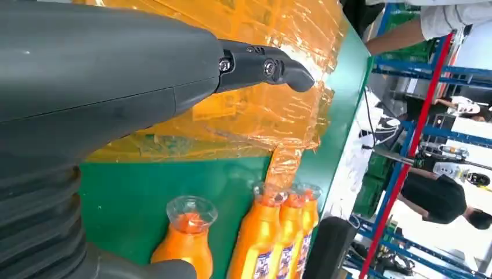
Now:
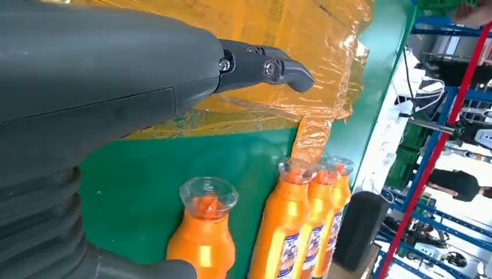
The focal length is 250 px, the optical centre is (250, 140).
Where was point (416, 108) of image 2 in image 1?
[377, 142]
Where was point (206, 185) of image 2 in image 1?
[190, 203]
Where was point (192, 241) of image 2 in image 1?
[175, 252]
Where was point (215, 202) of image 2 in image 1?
[197, 218]
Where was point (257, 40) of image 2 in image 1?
hidden
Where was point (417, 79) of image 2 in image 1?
[376, 116]
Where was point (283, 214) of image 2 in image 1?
[256, 233]
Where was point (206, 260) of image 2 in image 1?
hidden
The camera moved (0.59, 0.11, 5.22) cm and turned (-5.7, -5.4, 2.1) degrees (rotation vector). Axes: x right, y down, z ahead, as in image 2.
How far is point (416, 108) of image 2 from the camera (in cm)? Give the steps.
Match in image 1: (377, 142)
Lens distortion: small
Corrected for the turn = (377, 142) rotated by (5.7, 5.4, -2.1) degrees = (409, 111)
Disparity in x = 409 - 416 = -7 px, too small to triangulate
Depth by eye: about 75.6 cm
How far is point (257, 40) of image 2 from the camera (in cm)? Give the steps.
Match in image 1: hidden, so can't triangulate
Depth by eye: about 28.0 cm
